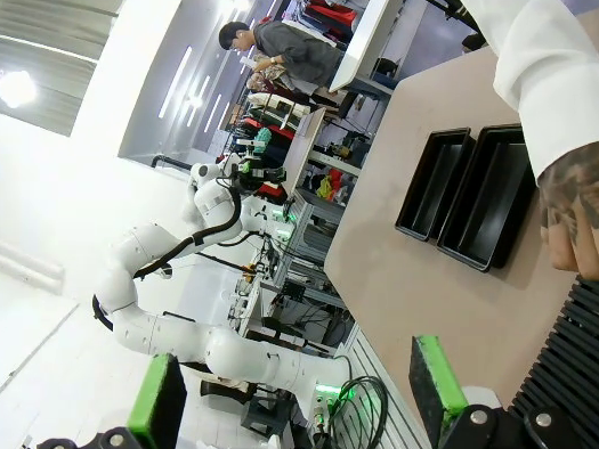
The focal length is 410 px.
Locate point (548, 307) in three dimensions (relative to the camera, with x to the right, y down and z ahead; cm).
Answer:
(24.6, 8.0, 35.3)

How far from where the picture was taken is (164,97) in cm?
497.7

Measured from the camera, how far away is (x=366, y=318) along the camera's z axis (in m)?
0.77

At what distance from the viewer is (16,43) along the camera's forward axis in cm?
370.4

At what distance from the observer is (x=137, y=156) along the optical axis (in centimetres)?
480.5

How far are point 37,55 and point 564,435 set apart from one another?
5.24m

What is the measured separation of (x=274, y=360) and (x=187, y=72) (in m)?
5.28

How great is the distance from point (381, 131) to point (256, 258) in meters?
2.11

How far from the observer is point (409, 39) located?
4.45 m

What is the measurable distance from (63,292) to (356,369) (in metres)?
4.33

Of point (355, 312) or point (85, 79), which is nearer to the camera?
point (355, 312)

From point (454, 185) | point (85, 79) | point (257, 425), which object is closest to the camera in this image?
point (454, 185)

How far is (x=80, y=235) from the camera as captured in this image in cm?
418.9

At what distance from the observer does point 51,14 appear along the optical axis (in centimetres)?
372.1

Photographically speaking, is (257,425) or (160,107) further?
(160,107)

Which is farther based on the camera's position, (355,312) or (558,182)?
(355,312)

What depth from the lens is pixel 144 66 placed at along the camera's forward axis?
407.1 cm

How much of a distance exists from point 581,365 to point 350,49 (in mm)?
2337

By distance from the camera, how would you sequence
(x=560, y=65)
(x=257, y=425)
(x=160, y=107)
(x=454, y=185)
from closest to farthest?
(x=560, y=65) → (x=454, y=185) → (x=257, y=425) → (x=160, y=107)

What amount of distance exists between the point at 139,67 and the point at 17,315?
2.92 metres

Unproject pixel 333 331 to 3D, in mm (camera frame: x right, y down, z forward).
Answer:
(276, 868, 3282)

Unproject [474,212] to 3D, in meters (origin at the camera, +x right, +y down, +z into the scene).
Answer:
(0.244, -0.019, 0.544)

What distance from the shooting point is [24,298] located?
12.486 feet
